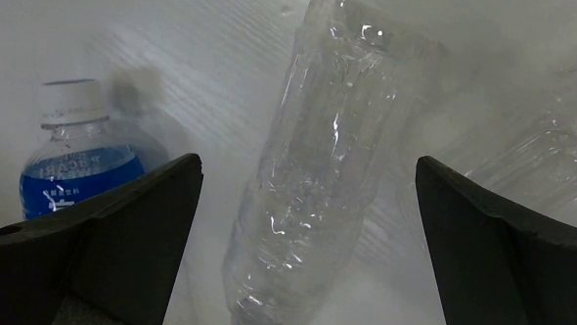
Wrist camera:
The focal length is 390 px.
<question>fingertips to the blue label, forward component along the tool axis only? Roughly is fine. Use a full sentence.</question>
<answer>Ignoring sideways offset, the blue label is ahead of the fingertips along the approach axis by 8 millimetres.</answer>
<question>Determine if the blue label is positioned left of the end effector. Return a boolean.</question>
<answer>True</answer>
